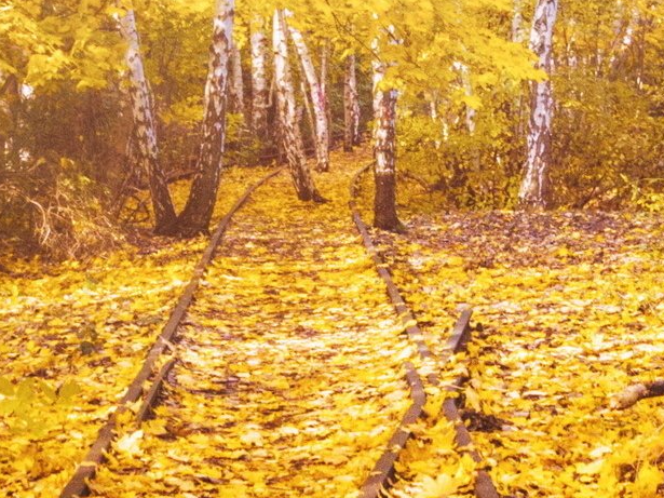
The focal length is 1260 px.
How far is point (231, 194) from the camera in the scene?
28.8 metres

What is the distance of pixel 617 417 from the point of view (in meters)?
8.44

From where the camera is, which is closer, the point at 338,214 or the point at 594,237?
the point at 594,237

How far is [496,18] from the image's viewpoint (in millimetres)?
25273

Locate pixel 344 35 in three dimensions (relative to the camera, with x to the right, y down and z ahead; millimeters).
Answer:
(177, -2759, 16285)

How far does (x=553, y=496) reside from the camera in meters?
7.12

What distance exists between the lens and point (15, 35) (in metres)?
10.8

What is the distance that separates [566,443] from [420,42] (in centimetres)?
866

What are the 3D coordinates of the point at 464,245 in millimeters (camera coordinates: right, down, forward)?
(1839, -42, 17261)

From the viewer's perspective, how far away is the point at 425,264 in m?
15.8

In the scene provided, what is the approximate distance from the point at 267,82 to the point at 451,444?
34.6 m

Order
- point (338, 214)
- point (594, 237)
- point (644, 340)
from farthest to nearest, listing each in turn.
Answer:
point (338, 214), point (594, 237), point (644, 340)

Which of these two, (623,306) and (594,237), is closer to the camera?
(623,306)

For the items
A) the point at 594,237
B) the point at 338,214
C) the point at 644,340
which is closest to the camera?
the point at 644,340

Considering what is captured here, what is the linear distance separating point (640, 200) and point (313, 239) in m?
5.33

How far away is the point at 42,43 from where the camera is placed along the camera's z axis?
11348 millimetres

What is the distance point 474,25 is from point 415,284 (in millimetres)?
3609

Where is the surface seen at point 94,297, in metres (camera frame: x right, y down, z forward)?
(-2.76, 0.57, 14.75)

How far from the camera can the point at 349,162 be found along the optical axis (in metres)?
37.0

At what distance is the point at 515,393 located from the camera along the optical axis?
30.8 ft

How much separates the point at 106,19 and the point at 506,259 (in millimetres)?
6969

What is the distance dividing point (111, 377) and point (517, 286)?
5.09 meters
